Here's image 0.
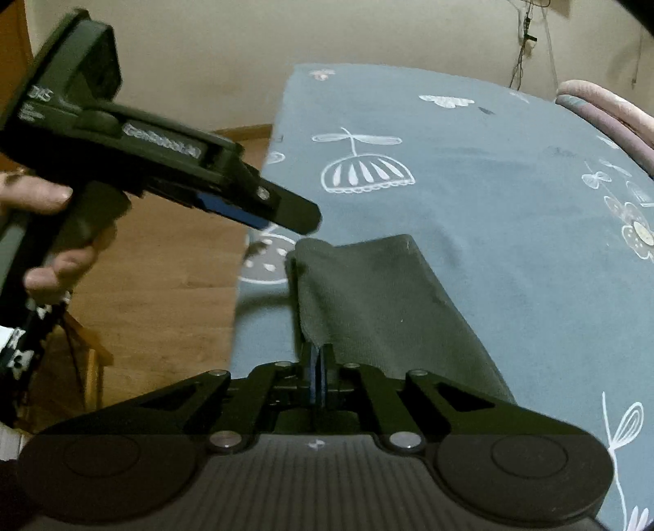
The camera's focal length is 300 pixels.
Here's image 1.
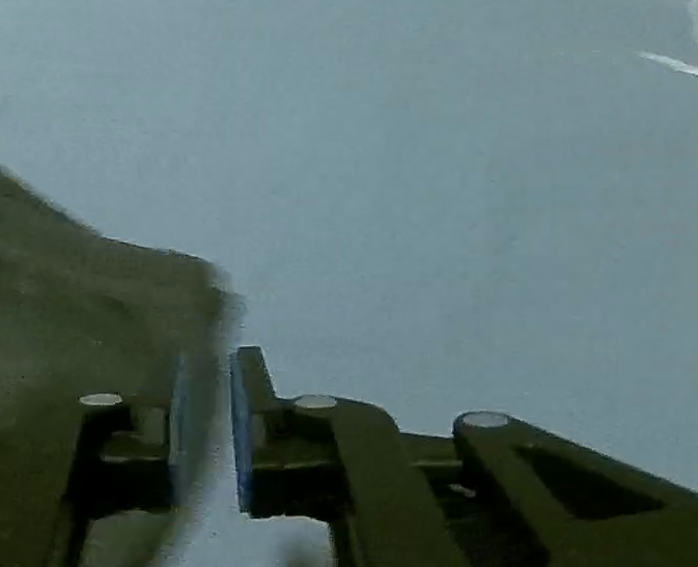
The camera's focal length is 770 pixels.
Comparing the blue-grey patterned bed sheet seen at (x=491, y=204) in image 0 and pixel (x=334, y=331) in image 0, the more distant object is the blue-grey patterned bed sheet seen at (x=491, y=204) in image 0.
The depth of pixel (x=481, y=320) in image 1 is 25.4 cm.
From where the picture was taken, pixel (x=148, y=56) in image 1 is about 35.3 cm away.
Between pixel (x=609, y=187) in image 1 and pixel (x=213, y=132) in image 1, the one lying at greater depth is pixel (x=213, y=132) in image 1.
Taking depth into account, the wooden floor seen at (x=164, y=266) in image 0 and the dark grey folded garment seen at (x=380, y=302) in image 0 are 84.7 cm apart.
